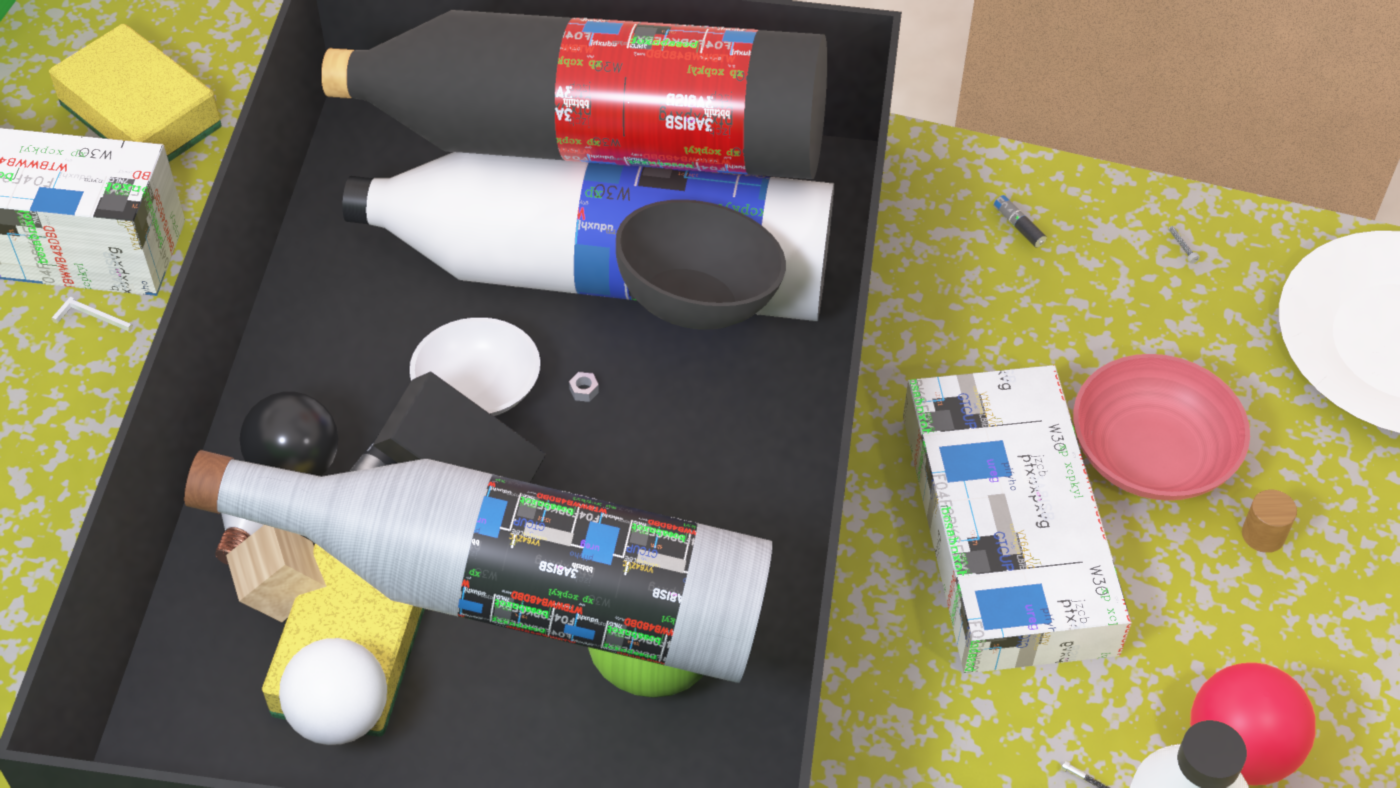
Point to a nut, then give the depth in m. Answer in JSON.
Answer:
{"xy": [584, 380], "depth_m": 1.300}

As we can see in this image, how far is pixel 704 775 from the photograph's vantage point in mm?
1142

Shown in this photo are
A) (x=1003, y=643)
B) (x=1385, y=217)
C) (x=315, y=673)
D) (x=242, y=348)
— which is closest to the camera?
(x=315, y=673)

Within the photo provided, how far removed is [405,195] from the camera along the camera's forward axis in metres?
1.309

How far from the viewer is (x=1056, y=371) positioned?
1.268 m

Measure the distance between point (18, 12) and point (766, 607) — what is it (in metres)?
0.736

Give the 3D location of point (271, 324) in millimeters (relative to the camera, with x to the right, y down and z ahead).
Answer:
(-277, -45, 1330)

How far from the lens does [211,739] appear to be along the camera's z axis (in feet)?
3.780

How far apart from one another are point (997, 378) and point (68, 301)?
599mm

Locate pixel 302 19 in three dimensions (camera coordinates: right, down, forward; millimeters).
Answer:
(-265, -250, 1373)

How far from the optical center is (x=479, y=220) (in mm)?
1286

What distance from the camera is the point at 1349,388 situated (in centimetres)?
129.7

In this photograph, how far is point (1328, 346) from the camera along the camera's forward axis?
1322 mm

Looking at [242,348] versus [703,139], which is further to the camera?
[242,348]

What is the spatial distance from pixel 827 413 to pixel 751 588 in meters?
0.267

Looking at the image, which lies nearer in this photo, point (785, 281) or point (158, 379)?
point (158, 379)

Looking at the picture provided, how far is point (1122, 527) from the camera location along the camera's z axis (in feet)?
4.088

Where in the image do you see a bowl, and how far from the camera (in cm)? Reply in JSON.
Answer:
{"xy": [1161, 426], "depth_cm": 128.7}

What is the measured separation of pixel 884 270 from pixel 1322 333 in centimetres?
28.5
